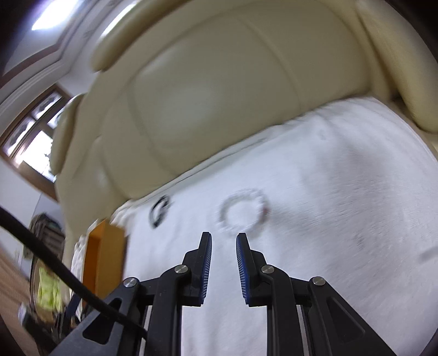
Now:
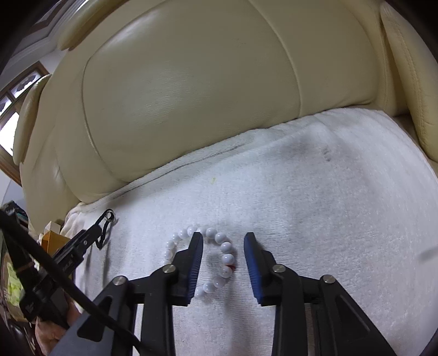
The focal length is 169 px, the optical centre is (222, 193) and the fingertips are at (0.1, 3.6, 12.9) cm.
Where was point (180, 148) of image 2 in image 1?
[220, 144]
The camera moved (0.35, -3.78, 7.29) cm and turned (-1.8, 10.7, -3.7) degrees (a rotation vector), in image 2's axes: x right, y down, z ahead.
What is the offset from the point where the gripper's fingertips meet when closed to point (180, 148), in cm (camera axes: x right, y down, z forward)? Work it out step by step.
In image 1: (220, 144)
Lens distortion: small
With the camera's turn undone = (220, 144) rotated by (1.8, -10.7, 3.7) degrees = (191, 136)
Disparity in y = 136 - 148 = -12 px
Pixels from centre = 136 - 193 = -57 px
Depth = (focal length · move down - pixels from centre · move ahead) / disparity = (169 · (-3.78) - (-57) · 7.29) / (-12) = (-638.82 - (-415.53)) / (-12) = -223.29 / (-12) = 18.6 cm
Right of the camera ≈ -4.8 cm
Down from the camera ≈ -5.2 cm
Offset = (right, down, depth) - fingertips = (-4.8, -5.2, 18.6) - (0.1, 3.6, 12.9) = (-4.9, -8.8, 5.7) cm
Would closing now pinch that exact spot? no
